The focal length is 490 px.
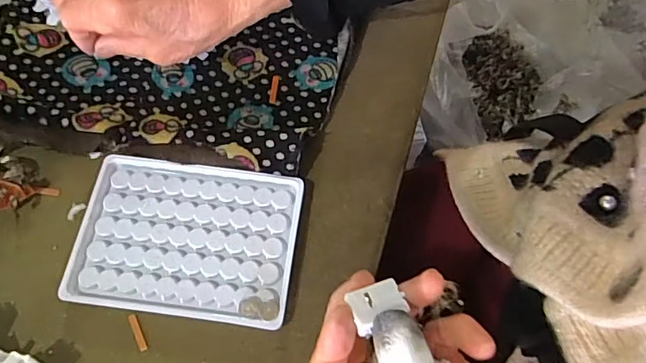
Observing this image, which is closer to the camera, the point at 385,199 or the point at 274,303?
the point at 274,303

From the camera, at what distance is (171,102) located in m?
0.342

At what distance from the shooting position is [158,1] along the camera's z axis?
295mm

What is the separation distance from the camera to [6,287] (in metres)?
0.293

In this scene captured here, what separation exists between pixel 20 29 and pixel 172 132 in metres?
0.150

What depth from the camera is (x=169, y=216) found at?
30.5cm

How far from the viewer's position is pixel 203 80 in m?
0.351

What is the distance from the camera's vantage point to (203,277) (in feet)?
0.951

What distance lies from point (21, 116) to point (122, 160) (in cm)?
7.6

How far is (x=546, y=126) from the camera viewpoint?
43.5 centimetres

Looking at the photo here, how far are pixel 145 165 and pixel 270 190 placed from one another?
8.3cm

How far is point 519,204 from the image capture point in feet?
1.236

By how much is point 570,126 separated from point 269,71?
0.265m

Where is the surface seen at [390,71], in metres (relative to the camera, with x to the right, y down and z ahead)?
(0.051, -0.083, 0.367)

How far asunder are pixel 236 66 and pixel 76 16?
0.105 metres

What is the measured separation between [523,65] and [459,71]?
18.9 cm

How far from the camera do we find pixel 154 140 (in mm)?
319

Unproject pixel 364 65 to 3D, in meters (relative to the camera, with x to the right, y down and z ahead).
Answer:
(0.031, -0.088, 0.369)

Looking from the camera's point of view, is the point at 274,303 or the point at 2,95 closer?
the point at 274,303

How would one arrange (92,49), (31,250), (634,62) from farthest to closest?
(634,62) > (92,49) > (31,250)

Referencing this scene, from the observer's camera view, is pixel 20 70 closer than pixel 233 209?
No

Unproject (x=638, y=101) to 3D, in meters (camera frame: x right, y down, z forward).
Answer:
(0.198, -0.050, 0.306)

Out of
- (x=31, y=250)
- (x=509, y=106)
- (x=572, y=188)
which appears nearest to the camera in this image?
(x=572, y=188)
